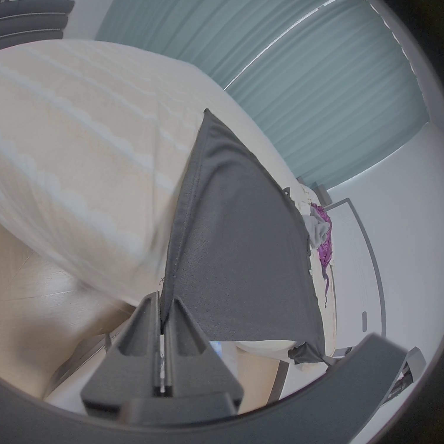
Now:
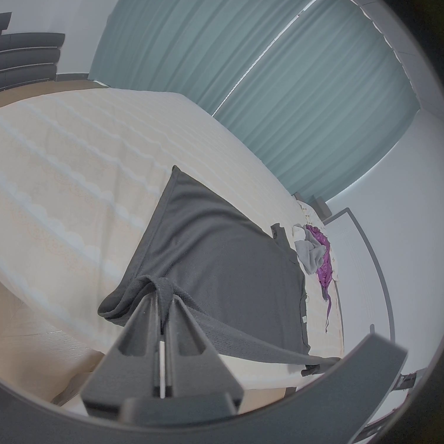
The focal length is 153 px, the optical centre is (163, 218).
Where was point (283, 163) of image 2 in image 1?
[288, 147]
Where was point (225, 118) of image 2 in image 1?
[235, 96]
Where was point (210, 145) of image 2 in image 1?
[227, 111]
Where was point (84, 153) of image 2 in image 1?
[122, 83]
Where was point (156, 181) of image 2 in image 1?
[191, 121]
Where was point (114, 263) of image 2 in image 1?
[166, 175]
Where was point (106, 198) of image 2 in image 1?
[150, 119]
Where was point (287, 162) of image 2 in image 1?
[293, 145]
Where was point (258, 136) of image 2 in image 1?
[267, 116]
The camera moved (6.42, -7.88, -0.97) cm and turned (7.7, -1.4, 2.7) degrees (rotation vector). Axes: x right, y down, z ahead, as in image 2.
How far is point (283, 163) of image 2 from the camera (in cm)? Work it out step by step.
In image 1: (288, 147)
Lens distortion: too large to triangulate
Depth by eye ≈ 137.1 cm
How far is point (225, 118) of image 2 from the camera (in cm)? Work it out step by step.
In image 1: (235, 96)
Lens distortion: too large to triangulate
Depth by eye ≈ 132.2 cm
